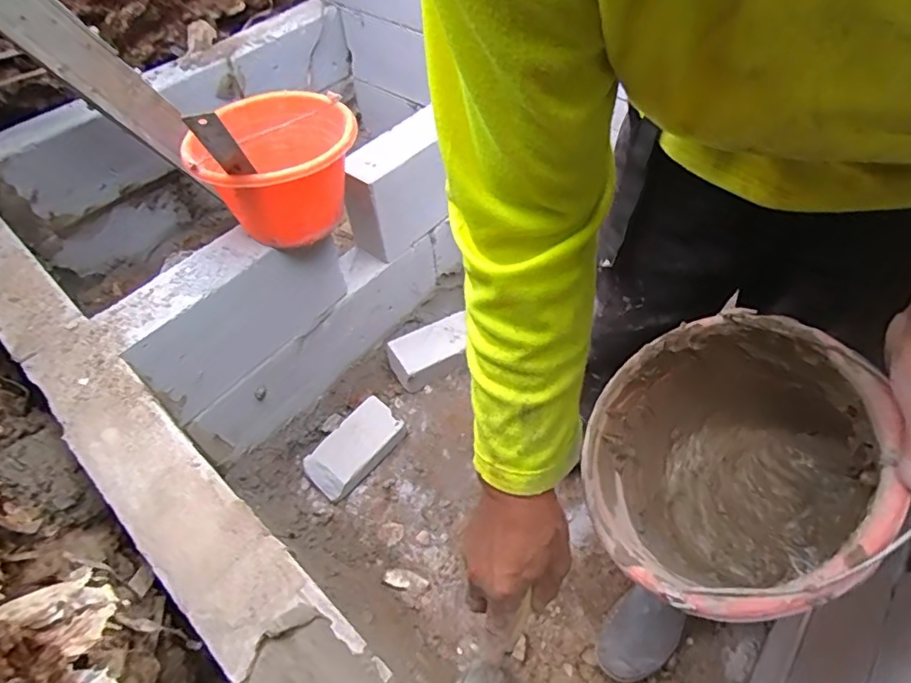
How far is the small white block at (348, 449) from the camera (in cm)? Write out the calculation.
Endpoints: (315, 486), (391, 411)
True size ≈ 21.3 cm
Apparent size = √((391 − 315)² + (486 − 411)²) = 107 px
Focal length ≈ 550 px
Depth = focal length × true size ÷ apparent size = 550 × 21.3 ÷ 107 = 109.5 cm
